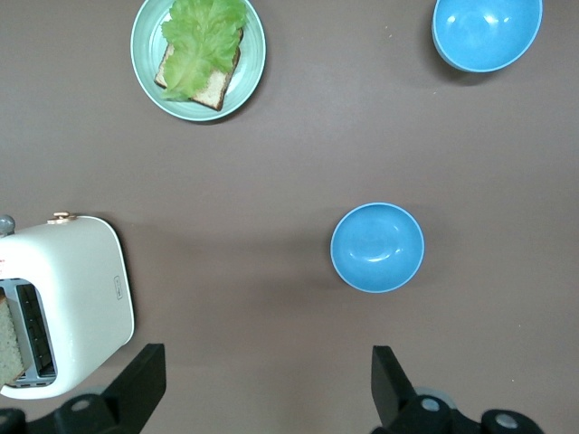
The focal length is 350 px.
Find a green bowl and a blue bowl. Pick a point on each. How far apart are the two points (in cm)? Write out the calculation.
Green bowl: at (147, 41), depth: about 51.5 cm
Blue bowl: at (376, 249), depth: about 54.9 cm
Offset in the image plane: about 46.5 cm
Depth offset = 54.9 - 51.5 = 3.4 cm
Total distance = sqrt(offset in the image plane^2 + depth offset^2) = sqrt(46.5^2 + 3.4^2) = 46.6 cm
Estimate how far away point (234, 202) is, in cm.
55.9
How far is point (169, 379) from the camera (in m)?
0.625
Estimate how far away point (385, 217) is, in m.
0.533
